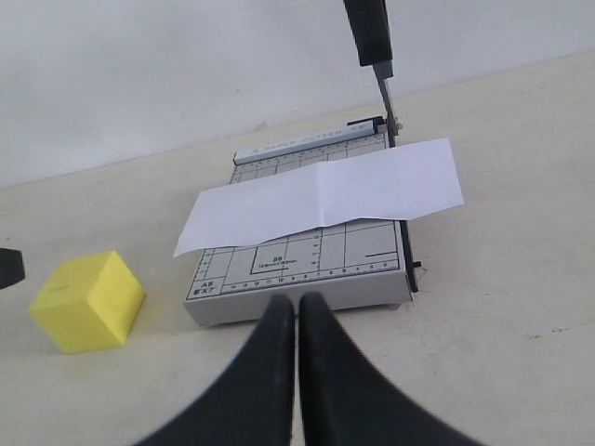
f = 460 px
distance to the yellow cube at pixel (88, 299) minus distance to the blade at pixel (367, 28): 10.2 centimeters.
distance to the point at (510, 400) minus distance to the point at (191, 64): -36.0 centimeters.
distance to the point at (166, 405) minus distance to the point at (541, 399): 7.8 centimeters.
